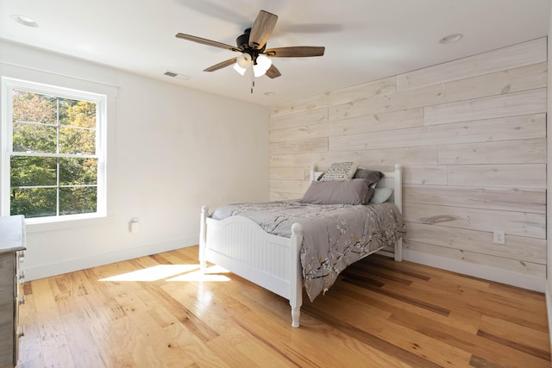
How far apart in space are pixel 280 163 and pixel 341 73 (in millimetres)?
1864

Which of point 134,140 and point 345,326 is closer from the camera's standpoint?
point 345,326

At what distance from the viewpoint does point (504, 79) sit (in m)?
2.51

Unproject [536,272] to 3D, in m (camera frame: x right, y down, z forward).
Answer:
(2.32, 0.79, 2.38)

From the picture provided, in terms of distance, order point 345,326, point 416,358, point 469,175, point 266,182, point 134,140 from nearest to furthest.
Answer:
1. point 416,358
2. point 345,326
3. point 469,175
4. point 134,140
5. point 266,182

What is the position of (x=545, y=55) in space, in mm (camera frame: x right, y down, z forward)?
(2346, -1119, 2320)

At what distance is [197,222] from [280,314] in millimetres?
2233

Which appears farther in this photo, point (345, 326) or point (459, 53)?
point (459, 53)

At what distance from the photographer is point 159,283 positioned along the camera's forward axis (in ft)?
8.24

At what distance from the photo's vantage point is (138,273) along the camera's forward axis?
2.76 metres

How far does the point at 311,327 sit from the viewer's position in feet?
5.99

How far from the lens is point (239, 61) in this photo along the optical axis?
80.2 inches

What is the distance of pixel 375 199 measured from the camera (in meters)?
3.08

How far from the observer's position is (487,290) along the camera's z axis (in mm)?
2389

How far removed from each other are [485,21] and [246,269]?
2747mm

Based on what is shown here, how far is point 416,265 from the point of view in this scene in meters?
3.00

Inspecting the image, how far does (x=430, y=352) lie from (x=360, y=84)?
3015 millimetres

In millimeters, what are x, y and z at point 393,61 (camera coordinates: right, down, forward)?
(1248, -1299, 2826)

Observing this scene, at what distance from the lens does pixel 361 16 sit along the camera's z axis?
2.03 meters

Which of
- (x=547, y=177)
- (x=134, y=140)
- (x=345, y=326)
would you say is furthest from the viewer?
(x=134, y=140)

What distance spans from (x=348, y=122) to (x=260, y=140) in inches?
62.5

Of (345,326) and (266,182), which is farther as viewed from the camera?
(266,182)

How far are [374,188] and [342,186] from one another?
17.1 inches
